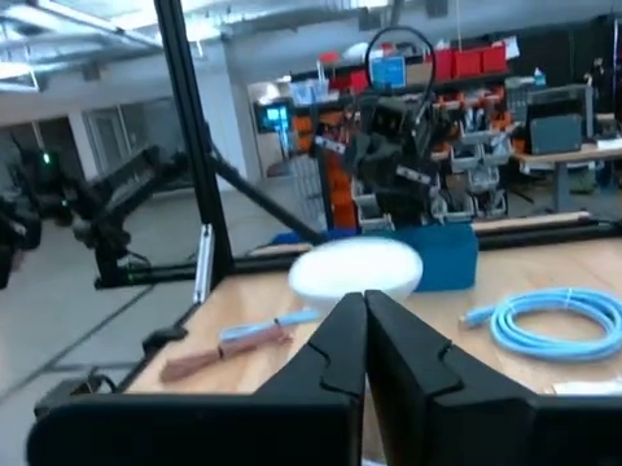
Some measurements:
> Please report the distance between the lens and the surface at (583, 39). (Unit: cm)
416.2cm
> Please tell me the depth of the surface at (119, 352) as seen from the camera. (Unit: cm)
261.6cm
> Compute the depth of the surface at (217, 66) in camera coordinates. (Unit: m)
5.030m
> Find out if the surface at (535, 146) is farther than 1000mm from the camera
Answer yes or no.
yes
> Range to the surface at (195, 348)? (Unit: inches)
22.2in
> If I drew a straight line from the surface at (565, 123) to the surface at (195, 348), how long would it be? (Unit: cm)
228.1cm
